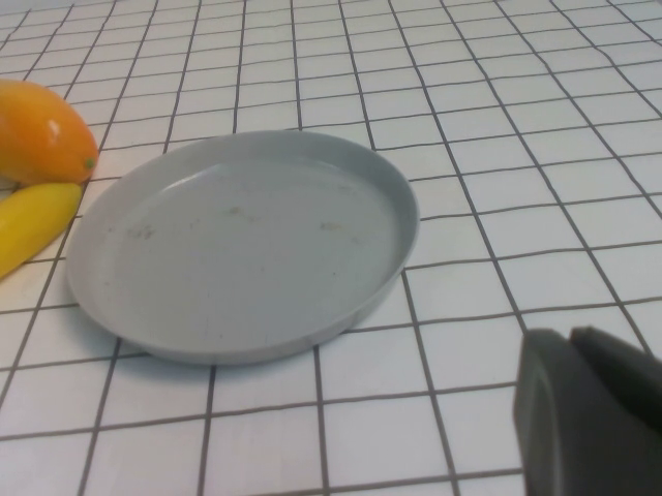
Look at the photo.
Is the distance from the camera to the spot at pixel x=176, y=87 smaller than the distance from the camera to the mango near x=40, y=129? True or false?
False.
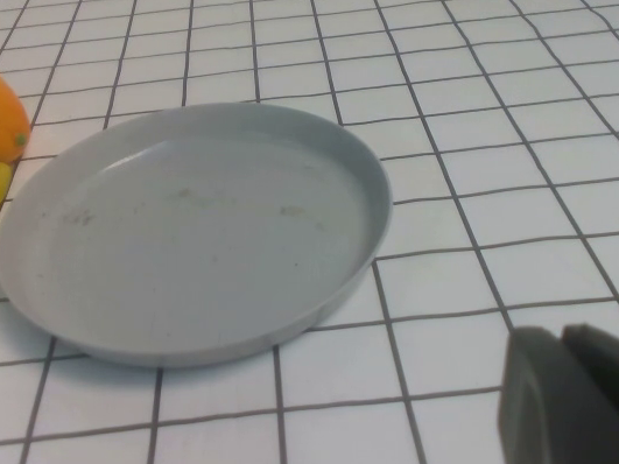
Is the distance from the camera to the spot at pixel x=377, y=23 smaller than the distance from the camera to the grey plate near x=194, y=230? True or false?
False.
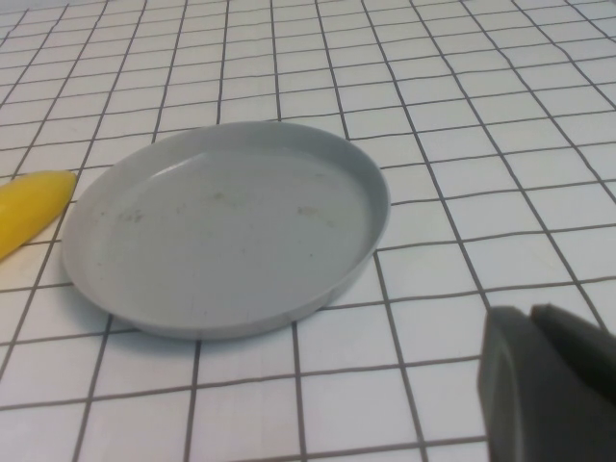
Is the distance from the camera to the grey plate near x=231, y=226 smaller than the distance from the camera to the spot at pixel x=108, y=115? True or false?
True.
